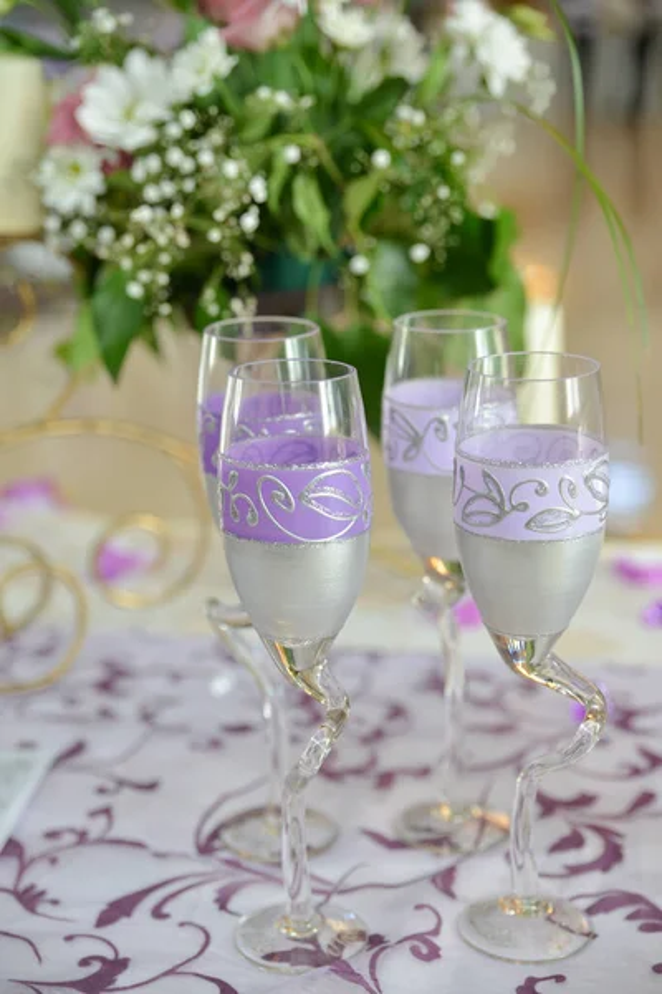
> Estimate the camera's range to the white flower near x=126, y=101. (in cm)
Somewhere near 95.7 cm.
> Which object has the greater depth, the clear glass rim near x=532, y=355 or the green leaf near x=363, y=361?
The more distant is the green leaf.
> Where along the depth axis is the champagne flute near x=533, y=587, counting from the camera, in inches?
28.0 in or so.
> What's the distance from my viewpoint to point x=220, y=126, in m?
It's about 0.968 m away.
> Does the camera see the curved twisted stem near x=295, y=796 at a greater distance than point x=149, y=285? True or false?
False.
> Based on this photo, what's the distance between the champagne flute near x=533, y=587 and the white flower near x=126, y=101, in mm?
Best guess: 375 mm.
